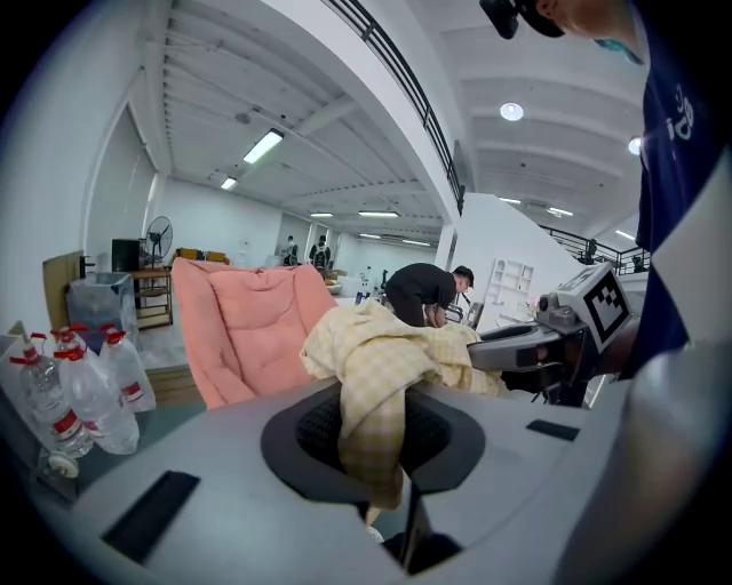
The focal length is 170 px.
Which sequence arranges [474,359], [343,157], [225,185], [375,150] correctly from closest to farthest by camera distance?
[474,359]
[375,150]
[343,157]
[225,185]

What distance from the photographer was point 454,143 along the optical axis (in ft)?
11.775

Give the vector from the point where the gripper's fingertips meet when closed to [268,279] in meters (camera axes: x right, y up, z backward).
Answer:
(-0.402, 0.099, -0.531)

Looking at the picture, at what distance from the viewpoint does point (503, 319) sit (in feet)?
11.832

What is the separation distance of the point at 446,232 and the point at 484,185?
499.9 cm

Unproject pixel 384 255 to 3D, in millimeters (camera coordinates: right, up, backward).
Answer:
(765, 1446, -6919)

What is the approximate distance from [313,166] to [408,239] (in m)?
4.184

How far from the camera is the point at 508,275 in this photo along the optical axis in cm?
368.5

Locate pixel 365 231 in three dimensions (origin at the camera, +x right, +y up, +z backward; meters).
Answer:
(-0.025, 2.261, -6.349)

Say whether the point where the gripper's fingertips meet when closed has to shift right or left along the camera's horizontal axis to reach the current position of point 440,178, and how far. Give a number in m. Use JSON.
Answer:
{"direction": "right", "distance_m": 1.262}

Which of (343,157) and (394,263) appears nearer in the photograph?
(343,157)

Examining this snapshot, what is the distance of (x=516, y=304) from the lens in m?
3.539

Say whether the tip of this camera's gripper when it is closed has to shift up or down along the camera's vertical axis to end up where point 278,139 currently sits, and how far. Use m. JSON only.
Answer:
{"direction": "up", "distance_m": 1.957}

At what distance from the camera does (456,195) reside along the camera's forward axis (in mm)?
4176

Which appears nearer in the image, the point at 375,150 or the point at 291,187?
the point at 375,150

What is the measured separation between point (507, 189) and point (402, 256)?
227.11 inches

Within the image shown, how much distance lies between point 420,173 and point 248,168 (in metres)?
3.619

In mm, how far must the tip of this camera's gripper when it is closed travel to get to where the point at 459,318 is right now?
2416

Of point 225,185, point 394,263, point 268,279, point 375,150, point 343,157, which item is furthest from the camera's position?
point 394,263

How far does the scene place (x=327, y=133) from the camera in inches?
73.78

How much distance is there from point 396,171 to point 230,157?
345.8 cm

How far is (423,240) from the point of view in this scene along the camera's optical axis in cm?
602.5

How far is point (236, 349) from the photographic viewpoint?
1.586 feet

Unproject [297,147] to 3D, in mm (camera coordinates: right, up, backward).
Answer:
(-1148, 2415, -2308)

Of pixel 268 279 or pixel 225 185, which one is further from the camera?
pixel 225 185

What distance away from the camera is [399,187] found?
3059 mm

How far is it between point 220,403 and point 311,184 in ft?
16.016
